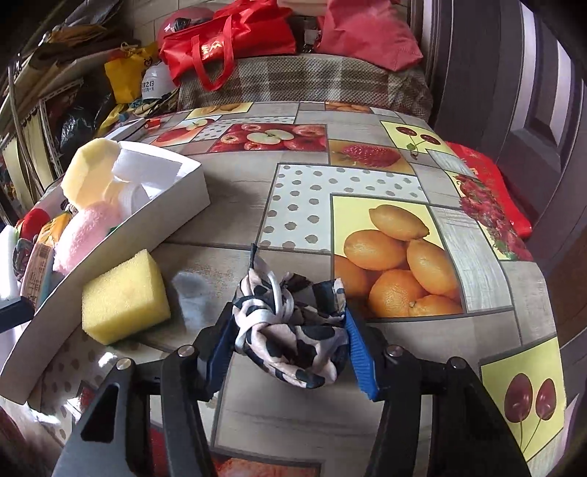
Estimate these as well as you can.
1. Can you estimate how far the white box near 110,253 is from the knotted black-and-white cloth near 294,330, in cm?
13.3cm
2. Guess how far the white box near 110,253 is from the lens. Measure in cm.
12.0cm
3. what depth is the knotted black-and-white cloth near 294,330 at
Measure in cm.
8.7cm
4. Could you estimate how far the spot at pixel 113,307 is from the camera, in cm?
9.6cm
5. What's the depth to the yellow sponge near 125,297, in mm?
101mm
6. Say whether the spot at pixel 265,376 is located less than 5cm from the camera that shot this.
No
